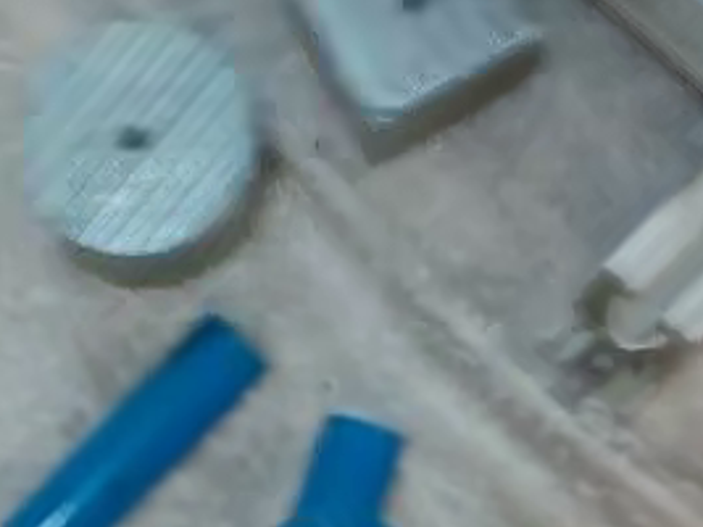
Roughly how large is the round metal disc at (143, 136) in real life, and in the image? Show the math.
Real size ≈ 5.0 cm
Opposite edges: (143, 25), (143, 270)
Size in pixels = 270 − 25 = 245 px
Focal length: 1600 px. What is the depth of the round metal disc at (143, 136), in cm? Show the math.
Depth = focal length × real size / size in pixels = 1600 × 5.0 / 245 = 32.7 cm
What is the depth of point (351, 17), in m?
0.326
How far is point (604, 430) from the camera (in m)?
0.341
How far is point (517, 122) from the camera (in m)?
0.351
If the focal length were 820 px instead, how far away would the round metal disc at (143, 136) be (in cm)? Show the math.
Depth = focal length × real size / size in pixels = 820 × 5.0 / 245 = 16.7 cm
